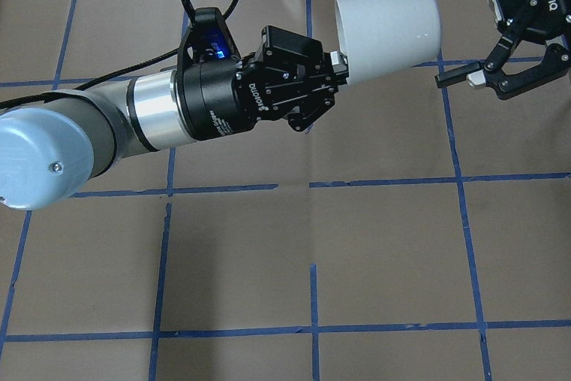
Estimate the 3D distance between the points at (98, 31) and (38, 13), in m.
0.152
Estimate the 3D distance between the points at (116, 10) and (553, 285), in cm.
96.0
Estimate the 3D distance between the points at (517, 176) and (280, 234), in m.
0.402
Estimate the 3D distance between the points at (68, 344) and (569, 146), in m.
0.869
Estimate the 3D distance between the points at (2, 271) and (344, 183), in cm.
57.5
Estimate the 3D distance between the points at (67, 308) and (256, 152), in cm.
39.2
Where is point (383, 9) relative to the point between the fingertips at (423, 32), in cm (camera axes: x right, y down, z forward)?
-3.8, -1.3, -2.1
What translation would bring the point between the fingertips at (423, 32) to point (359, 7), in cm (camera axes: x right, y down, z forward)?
-5.8, -1.4, -2.1
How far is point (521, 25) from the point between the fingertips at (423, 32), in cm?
8.0
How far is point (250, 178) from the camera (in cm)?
89.8
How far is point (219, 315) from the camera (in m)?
0.801
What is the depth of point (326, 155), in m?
0.904
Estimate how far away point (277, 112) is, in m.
0.518
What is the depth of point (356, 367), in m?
0.760
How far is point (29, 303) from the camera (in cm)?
82.7
